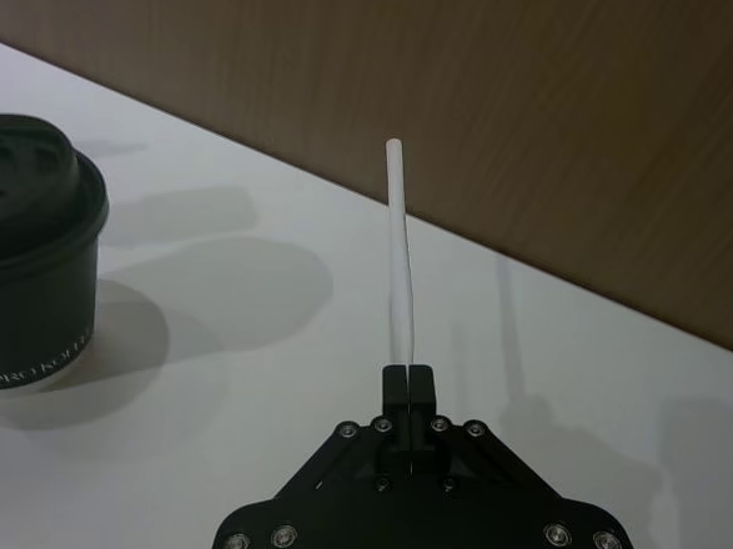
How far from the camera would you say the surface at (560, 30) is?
approximately 30.7 cm
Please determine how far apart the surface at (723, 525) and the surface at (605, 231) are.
approximately 21.8 cm
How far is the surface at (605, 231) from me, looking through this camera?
approximately 38.8 cm
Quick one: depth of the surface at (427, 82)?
approximately 35.3 cm
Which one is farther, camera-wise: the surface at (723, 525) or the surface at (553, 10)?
the surface at (553, 10)
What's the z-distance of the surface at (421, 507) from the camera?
approximately 11.1 cm
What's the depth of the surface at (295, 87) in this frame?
approximately 38.5 cm
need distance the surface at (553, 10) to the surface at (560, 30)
approximately 1.3 cm
